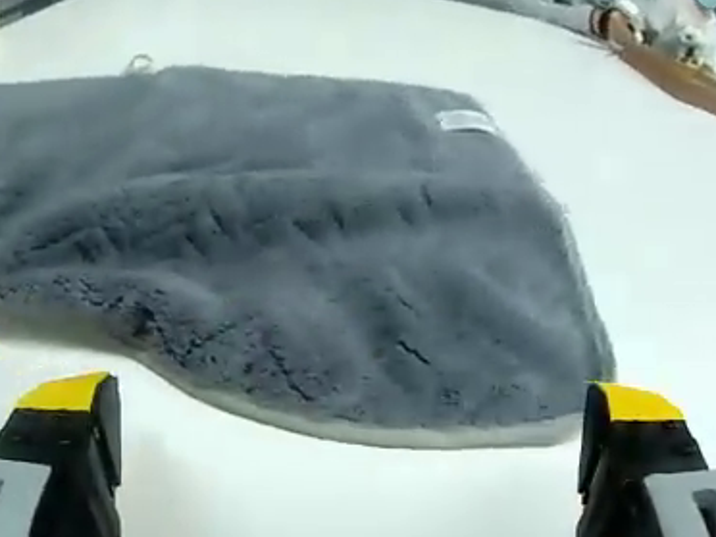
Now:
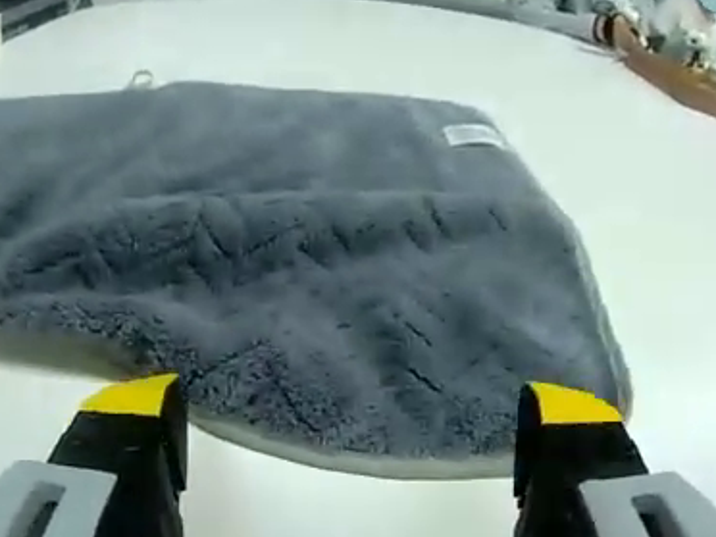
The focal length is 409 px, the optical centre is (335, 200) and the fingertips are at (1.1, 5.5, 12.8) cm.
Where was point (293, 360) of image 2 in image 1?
[288, 332]
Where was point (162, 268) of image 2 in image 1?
[163, 244]
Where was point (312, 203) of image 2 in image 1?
[312, 181]
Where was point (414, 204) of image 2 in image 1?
[408, 186]
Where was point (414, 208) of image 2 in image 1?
[408, 190]
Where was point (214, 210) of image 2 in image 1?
[215, 188]
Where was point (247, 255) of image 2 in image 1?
[245, 231]
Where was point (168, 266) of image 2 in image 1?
[168, 242]
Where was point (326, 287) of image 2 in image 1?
[321, 263]
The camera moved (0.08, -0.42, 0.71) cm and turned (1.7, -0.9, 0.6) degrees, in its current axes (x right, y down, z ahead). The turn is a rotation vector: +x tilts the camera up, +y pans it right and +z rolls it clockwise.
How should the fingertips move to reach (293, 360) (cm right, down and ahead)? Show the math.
Match in image 1: (288, 332)
Lens distortion: too large to triangulate
Depth ≈ 14.3 cm
Right of the camera ≈ -1.6 cm
Down from the camera ≈ 6.0 cm
From the fingertips = (right, down, depth) - fingertips = (-1.6, 6.0, 14.3) - (1.1, 5.5, 12.8) = (-2.7, 0.5, 1.5) cm
Between the fingers? no
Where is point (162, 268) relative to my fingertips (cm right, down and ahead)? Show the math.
Match in image 1: (163, 244)
Lens distortion: too large to triangulate
Depth ≈ 16.6 cm
Right of the camera ≈ -7.6 cm
Down from the camera ≈ 3.0 cm
From the fingertips = (right, down, depth) - fingertips = (-7.6, 3.0, 16.6) - (1.1, 5.5, 12.8) = (-8.7, -2.5, 3.8) cm
Between the fingers? no
